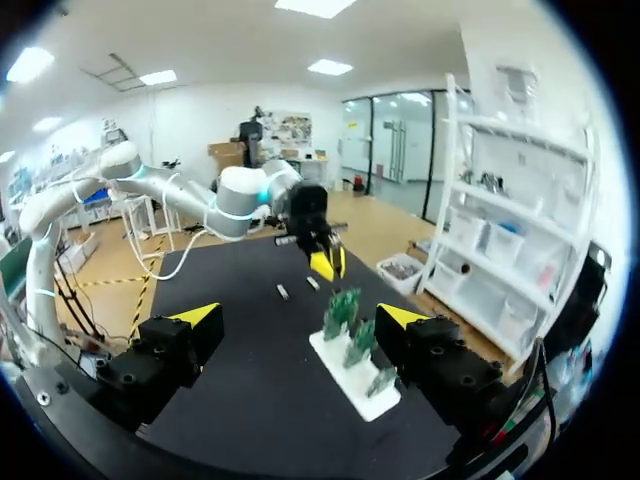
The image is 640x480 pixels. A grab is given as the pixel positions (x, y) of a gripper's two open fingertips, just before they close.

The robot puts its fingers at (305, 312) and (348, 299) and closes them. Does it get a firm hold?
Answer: No

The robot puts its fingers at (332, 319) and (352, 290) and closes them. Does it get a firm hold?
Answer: No

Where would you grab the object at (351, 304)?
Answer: [[321, 311], [362, 296]]

